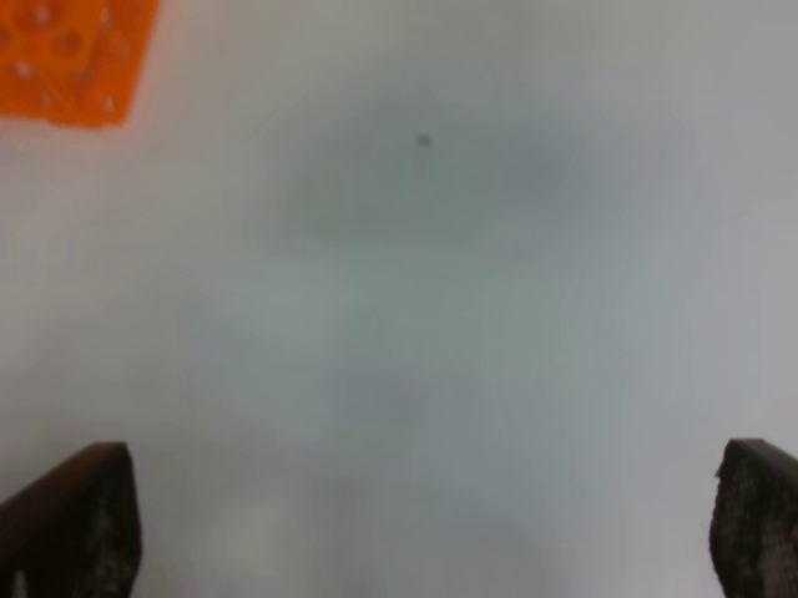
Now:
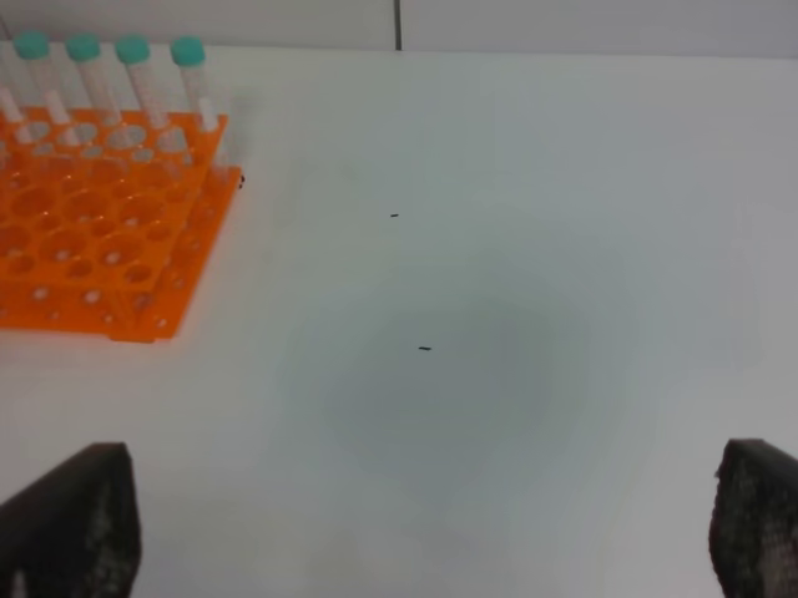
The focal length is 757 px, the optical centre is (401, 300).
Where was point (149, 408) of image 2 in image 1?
[102, 208]
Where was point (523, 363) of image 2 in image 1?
[538, 159]
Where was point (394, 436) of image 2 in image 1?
[386, 247]
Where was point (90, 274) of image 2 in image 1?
[9, 45]
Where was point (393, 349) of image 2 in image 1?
[386, 140]
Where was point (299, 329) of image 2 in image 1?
[274, 113]
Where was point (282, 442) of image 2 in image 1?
[258, 253]
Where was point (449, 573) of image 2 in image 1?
[444, 400]
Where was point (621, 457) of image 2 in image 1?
[644, 274]
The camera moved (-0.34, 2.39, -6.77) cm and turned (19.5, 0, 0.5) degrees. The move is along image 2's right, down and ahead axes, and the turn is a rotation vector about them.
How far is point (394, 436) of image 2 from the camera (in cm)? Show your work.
Match in image 1: (386, 247)
Lens distortion: small
Without the rotation = (386, 247) rotated by (-19.5, 0, -0.5) degrees = (386, 510)
Parallax in y = 510 − 436 = 74 px
Pixels from centre = 510 − 300 = 210 px
Depth = (focal length × move down − pixels from centre × move ahead) ÷ parallax = (757 × 2.39 − 210 × (-6.77)) ÷ 74 = (1809.23 − (-1421.7)) ÷ 74 = 3230.93 ÷ 74 = 43.7 cm
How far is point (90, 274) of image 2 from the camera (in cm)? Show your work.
Match in image 1: (9, 45)
Lens distortion: small
Without the rotation = (9, 45) rotated by (-19.5, 0, -0.5) degrees = (28, 315)
Parallax in x = 28 − 90 = -62 px
Pixels from centre = 28 − 401 = -373 px
Depth = (focal length × move right − pixels from centre × move ahead) ÷ parallax = (757 × (-0.34) − (-373) × (-6.77)) ÷ (-62) = (-257.38 − 2525.21) ÷ (-62) = -2782.59 ÷ (-62) = 44.9 cm
